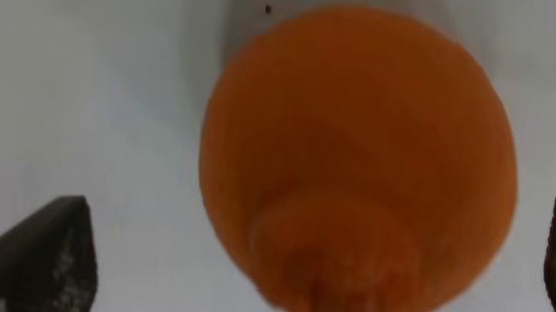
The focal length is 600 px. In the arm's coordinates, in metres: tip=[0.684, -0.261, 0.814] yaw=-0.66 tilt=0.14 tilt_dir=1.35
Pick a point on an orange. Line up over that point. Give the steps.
Orange: at (356, 161)
Spot straight below the gripper: (318, 239)
Offset right in the picture ≈ 0.008 m
Offset up in the picture ≈ 0.011 m
Picture right, in the arm's axes = (cos(yaw), sin(yaw)) = (cos(-0.66), sin(-0.66)) = (0.790, -0.613)
Picture up, in the arm's axes = (-sin(yaw), cos(yaw)) = (0.613, 0.790)
Move = offset right * picture right + offset up * picture up = 0.008 * (0.790, -0.613) + 0.011 * (0.613, 0.790) = (0.013, 0.004) m
Target = tip + move = (0.684, -0.261) + (0.013, 0.004) = (0.697, -0.257) m
Length of the move = sqrt(0.013^2 + 0.004^2) = 0.014 m
Lined up before moving (within 0.02 m)? 0.014 < 0.02, so yes
